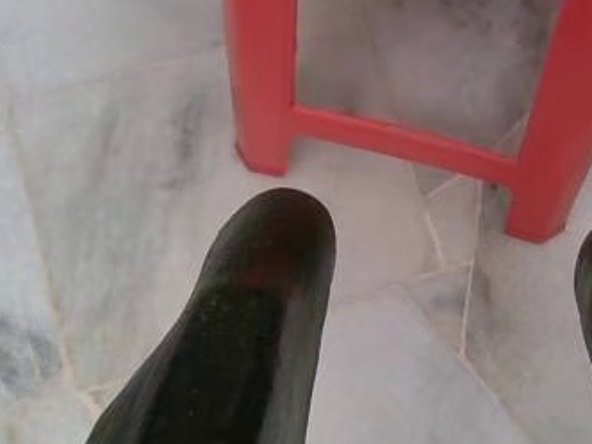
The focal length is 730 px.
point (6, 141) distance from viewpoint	80 cm
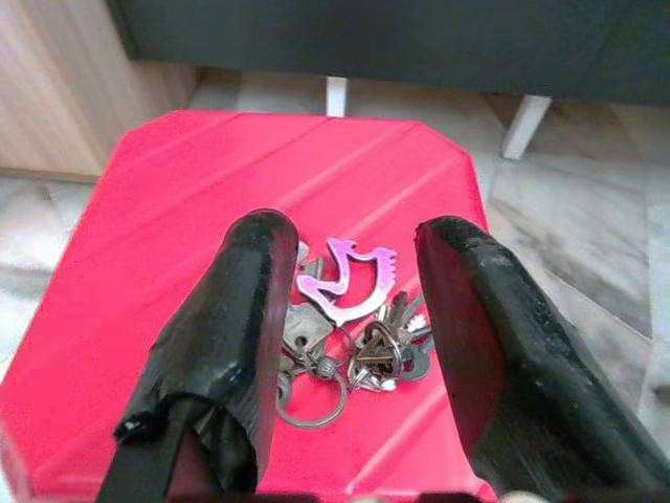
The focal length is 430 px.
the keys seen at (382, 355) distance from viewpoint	20 cm
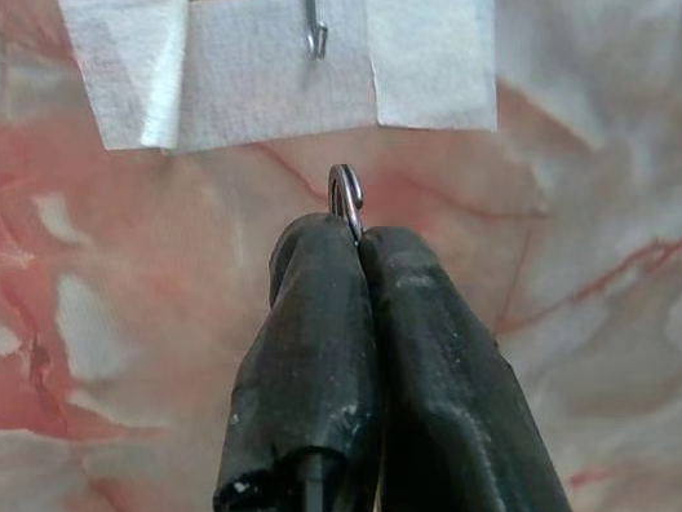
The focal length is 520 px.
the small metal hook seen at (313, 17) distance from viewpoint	13 cm
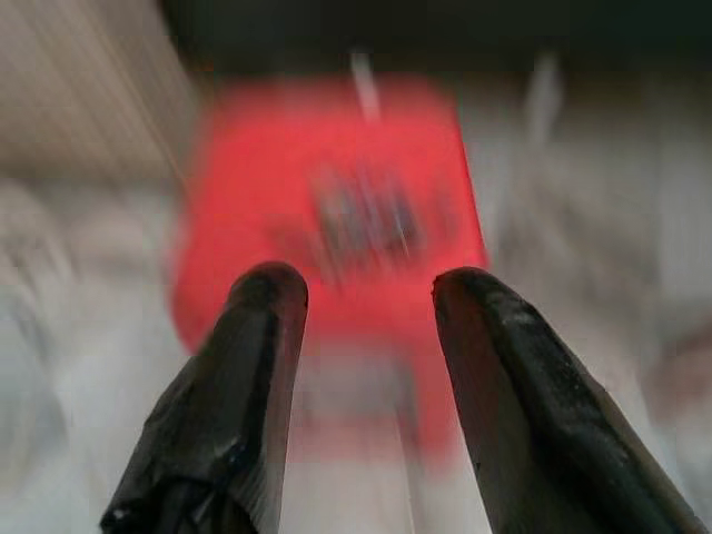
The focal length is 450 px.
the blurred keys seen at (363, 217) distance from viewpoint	38 cm
